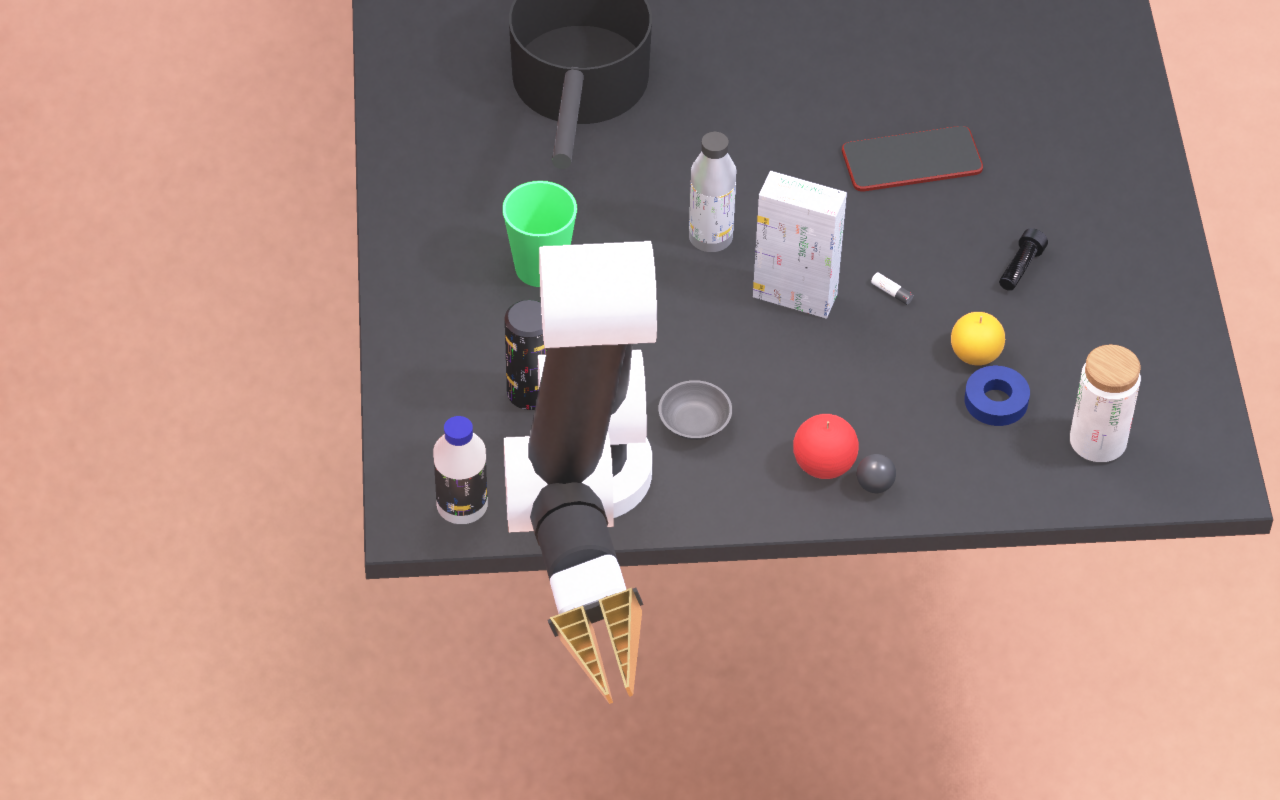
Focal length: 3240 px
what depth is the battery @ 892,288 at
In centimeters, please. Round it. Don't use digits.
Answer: Three hundred sixty-nine centimetres
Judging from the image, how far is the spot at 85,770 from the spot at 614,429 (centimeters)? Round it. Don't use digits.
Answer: One hundred twenty centimetres
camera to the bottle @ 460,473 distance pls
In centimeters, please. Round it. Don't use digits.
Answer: Three hundred forty-two centimetres
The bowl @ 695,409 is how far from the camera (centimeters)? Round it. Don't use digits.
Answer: Three hundred fifty-nine centimetres
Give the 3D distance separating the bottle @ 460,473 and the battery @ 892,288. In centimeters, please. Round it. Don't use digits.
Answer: Fifty-nine centimetres
